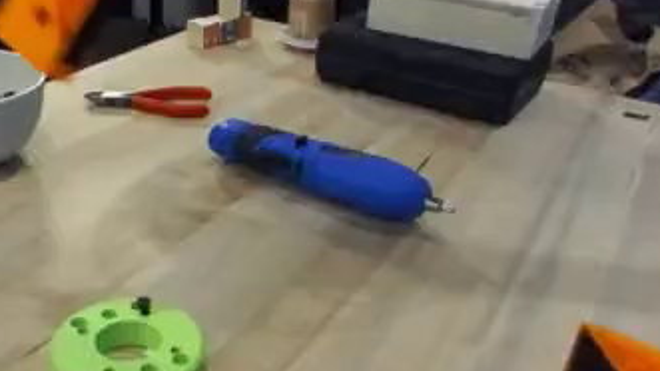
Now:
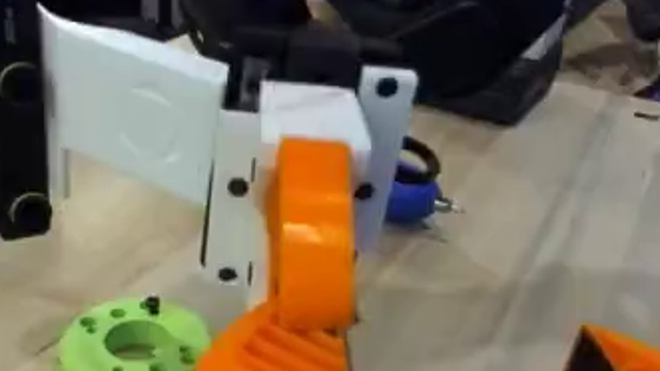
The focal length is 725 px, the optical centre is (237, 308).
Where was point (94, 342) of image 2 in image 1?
[85, 342]
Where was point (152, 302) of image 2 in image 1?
[143, 302]
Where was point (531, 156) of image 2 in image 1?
[522, 156]
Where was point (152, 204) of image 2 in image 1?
[144, 204]
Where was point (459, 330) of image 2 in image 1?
[451, 329]
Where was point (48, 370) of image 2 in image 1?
out of view
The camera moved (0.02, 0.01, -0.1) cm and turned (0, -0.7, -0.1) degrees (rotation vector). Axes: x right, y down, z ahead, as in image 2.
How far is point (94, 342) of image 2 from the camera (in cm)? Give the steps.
Match in image 1: (85, 342)
Lens distortion: small
Corrected for the turn = (85, 342) rotated by (0, 0.7, 0.1) degrees = (94, 342)
Parallax in x = 94 - 94 = 0 px, too small to triangulate
Depth ≈ 41.8 cm
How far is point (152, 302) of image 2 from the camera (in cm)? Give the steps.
Match in image 1: (143, 302)
Lens distortion: small
Corrected for the turn = (143, 302) rotated by (0, 0.7, 0.1) degrees = (152, 302)
Parallax in x = 152 - 152 = 0 px, too small to triangulate
Depth ≈ 44.2 cm
